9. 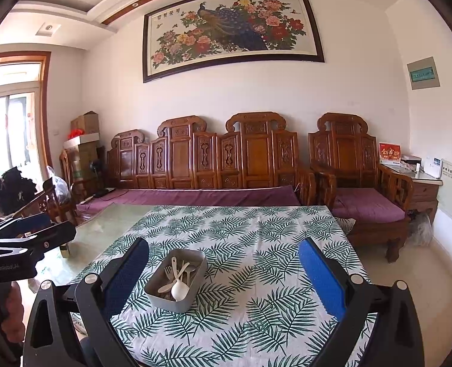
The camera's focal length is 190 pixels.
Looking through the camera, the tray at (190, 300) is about 0.39 metres away.
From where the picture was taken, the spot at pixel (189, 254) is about 0.56 metres away.
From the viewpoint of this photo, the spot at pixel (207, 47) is 1.42 metres away.
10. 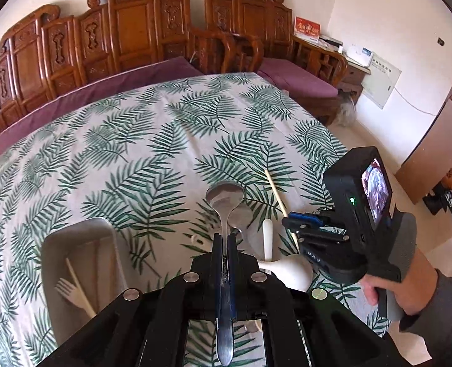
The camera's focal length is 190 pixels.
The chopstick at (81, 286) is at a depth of 0.17 metres.
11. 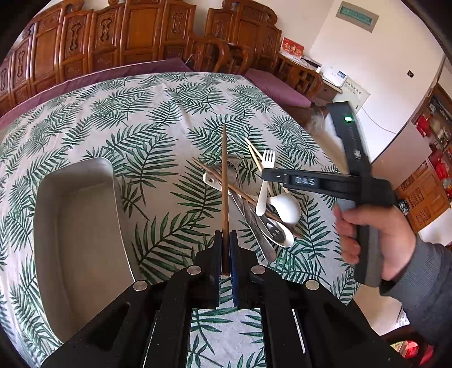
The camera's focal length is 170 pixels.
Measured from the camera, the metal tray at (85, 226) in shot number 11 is 0.17 metres away.
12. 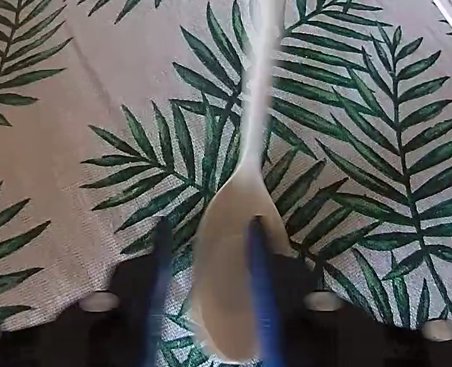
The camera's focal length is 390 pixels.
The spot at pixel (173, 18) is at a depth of 0.17 metres.
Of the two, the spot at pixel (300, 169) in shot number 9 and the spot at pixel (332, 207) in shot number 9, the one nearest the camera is the spot at pixel (332, 207) in shot number 9.
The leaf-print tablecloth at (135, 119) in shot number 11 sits 0.31 metres from the camera.
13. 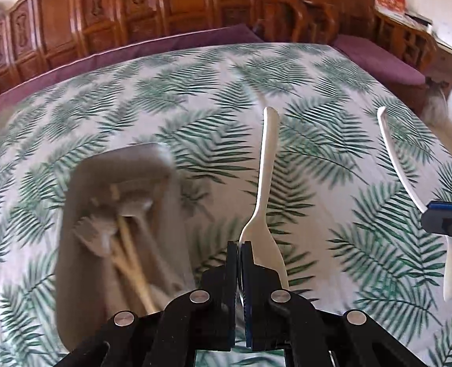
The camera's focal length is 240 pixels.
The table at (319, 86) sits 0.44 metres from the camera.
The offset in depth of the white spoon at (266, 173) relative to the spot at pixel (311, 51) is -0.43 metres.
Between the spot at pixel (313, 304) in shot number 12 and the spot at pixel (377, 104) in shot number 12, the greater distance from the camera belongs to the spot at pixel (377, 104) in shot number 12.
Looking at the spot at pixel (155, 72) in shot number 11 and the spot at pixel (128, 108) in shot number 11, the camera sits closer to the spot at pixel (128, 108) in shot number 11.
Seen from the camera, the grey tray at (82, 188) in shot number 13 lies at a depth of 0.24 metres.
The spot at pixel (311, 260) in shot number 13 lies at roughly 0.22 metres from the camera.
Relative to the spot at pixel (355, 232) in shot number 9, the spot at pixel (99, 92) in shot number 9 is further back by 0.93 metres.
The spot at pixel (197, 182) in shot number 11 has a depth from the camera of 0.26 metres.
